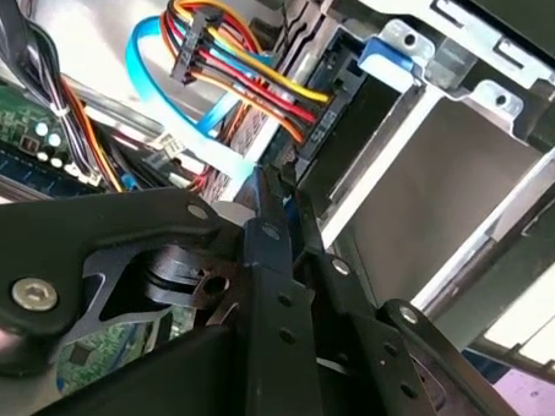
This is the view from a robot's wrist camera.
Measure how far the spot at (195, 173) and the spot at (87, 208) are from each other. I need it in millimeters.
188 millimeters

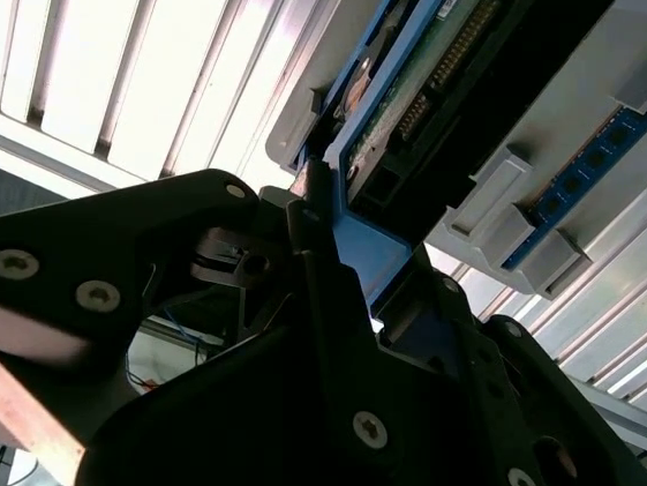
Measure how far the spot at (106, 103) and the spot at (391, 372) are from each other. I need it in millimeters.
242 millimeters

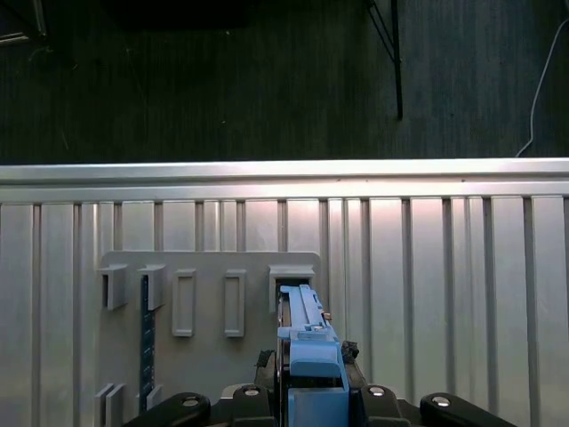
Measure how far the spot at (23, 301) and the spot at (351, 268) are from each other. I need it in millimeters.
316 millimeters

